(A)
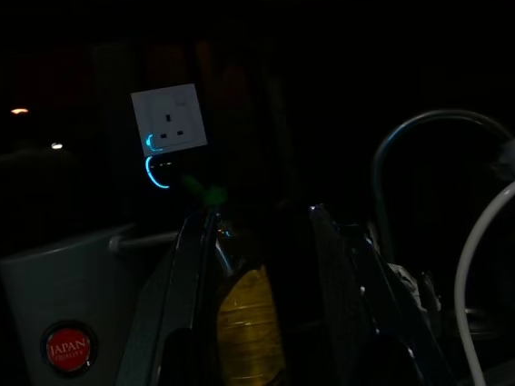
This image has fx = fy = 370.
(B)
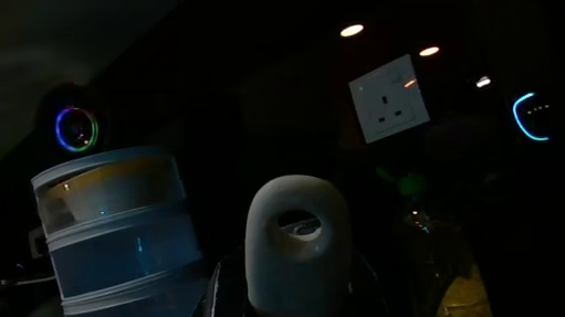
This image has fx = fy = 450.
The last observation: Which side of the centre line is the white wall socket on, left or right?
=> Right.
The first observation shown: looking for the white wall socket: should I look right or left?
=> Left.
